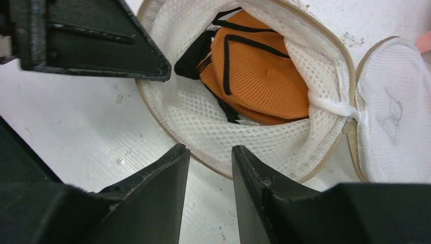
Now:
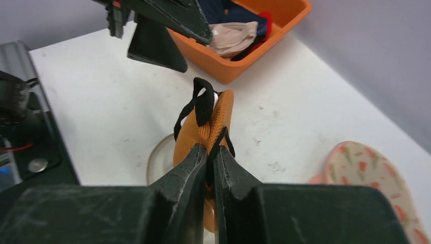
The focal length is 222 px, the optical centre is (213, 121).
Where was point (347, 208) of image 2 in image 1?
on the gripper
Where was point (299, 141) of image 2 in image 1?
out of view
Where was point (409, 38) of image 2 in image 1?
out of view
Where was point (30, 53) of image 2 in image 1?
out of view
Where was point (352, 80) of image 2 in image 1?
out of view
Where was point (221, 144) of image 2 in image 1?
on the gripper
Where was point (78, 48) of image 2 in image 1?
out of view
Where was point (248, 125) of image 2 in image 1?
out of view
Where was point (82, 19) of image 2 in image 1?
out of view
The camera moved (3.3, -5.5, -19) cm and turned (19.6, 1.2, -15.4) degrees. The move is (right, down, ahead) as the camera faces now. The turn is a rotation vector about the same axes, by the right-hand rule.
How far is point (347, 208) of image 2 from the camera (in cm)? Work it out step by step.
Same point in image 1: it moves with the camera, so can't triangulate
Depth ≈ 3.2 cm
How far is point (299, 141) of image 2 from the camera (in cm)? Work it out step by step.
Same point in image 1: out of view, so can't triangulate
Depth ≈ 51.1 cm
